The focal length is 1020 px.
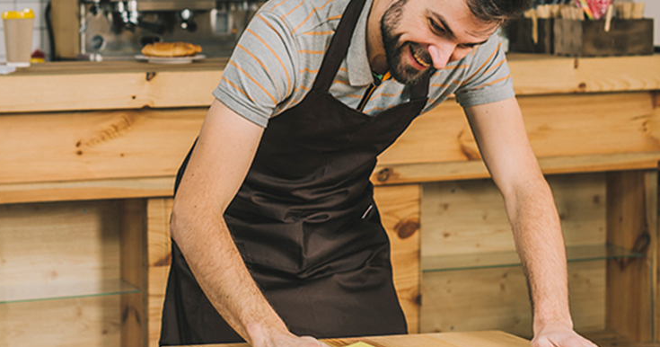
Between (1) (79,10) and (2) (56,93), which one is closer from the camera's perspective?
(2) (56,93)

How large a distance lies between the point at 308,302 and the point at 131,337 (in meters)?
0.92

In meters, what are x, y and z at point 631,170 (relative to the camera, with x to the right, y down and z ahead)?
(0.90, -0.01, 3.12)

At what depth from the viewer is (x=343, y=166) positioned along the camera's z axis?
188 cm

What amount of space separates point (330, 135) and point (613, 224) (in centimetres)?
170

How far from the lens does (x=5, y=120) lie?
240 cm

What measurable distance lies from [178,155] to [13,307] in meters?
0.62

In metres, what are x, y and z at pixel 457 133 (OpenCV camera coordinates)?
(0.35, -0.11, 2.81)

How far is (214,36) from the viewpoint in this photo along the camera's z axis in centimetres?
465

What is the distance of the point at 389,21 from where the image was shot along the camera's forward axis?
5.25 feet

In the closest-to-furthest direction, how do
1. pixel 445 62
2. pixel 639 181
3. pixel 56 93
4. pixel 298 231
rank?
pixel 445 62 → pixel 298 231 → pixel 56 93 → pixel 639 181

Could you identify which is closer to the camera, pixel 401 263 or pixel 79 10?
pixel 401 263

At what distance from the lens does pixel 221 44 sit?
4.67 metres

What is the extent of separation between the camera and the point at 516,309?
322 cm

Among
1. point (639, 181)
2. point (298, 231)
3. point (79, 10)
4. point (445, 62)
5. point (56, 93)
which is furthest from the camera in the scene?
point (79, 10)

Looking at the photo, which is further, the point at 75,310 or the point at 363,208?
the point at 75,310

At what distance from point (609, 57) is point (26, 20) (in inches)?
64.8

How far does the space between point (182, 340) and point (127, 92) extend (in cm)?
76

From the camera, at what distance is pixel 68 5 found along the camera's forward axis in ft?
14.6

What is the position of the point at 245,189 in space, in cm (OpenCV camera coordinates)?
(-16, 3, 189)

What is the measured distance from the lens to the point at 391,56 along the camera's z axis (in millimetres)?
1614

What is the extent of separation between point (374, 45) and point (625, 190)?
5.62 feet

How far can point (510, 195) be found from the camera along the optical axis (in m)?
1.82
